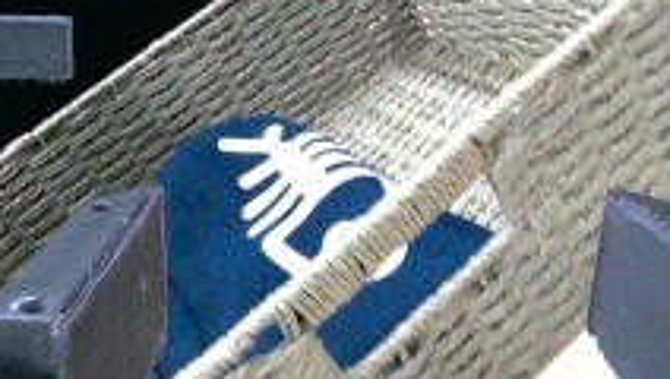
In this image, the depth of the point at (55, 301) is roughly 7 cm.
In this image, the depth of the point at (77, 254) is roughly 8 cm.
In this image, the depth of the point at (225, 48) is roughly 44 cm.
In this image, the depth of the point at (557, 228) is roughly 26 cm.
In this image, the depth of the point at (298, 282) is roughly 21 cm.
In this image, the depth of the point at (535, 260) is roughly 26 cm.
